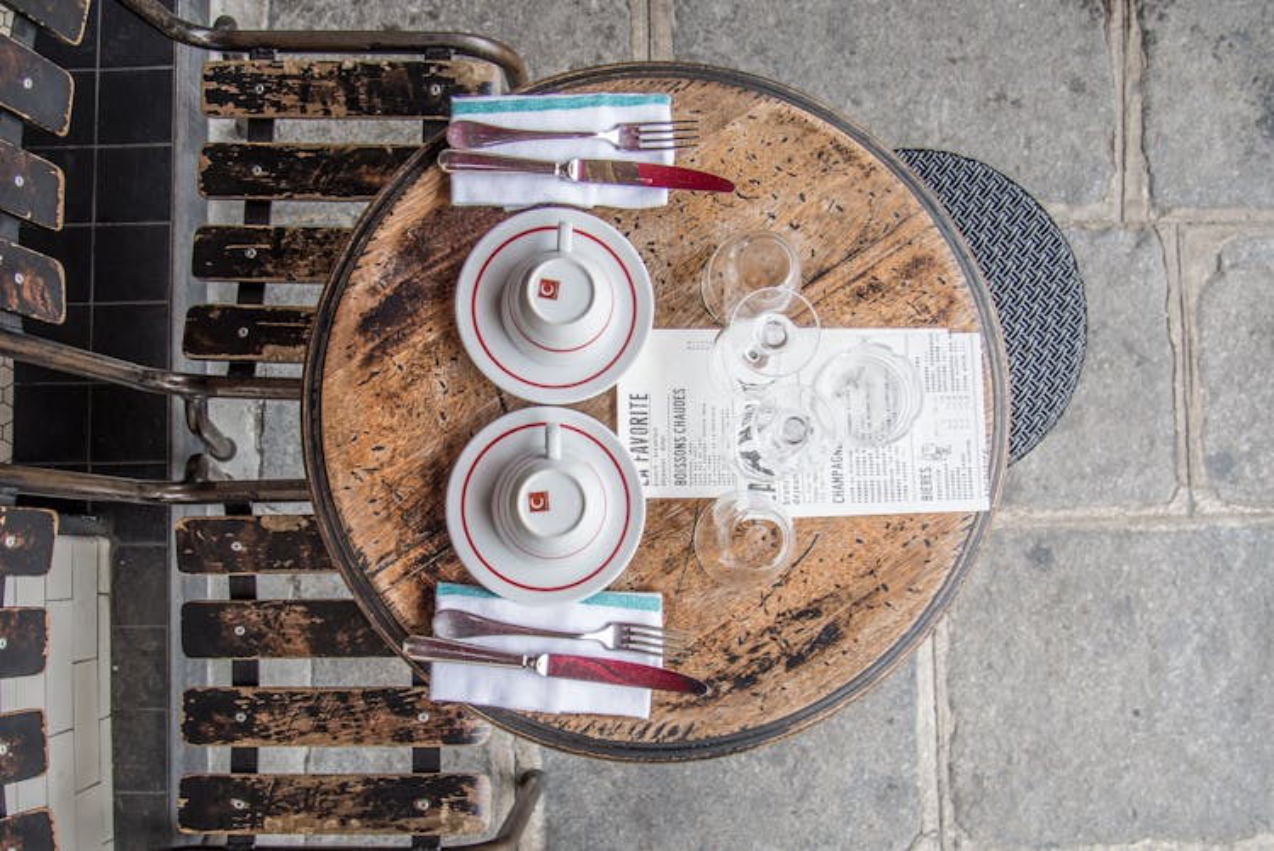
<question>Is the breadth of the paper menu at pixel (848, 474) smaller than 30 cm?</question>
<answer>yes</answer>
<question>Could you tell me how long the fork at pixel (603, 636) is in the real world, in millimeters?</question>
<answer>198 mm</answer>
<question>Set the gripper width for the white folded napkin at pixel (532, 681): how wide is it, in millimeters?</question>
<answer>80 mm</answer>
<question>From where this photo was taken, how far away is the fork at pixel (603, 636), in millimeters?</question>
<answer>1120 mm</answer>
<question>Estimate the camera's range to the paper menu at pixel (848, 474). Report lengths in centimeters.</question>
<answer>116.2 cm</answer>
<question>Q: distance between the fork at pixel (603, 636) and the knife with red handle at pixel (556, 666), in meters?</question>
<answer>0.043 m</answer>
